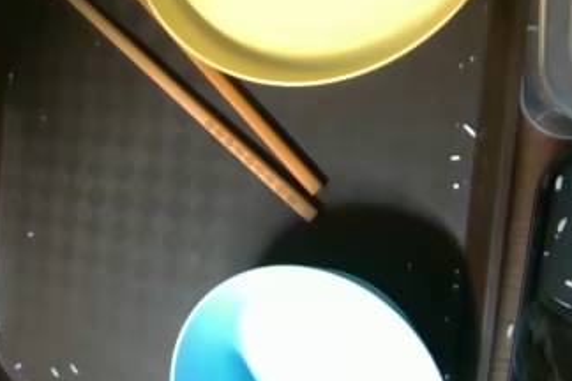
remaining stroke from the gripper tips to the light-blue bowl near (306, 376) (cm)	13.3
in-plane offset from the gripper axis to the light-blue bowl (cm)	right 3.7, down 15.1
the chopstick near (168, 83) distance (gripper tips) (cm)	22.4
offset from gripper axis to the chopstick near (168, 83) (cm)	left 3.3, down 3.1
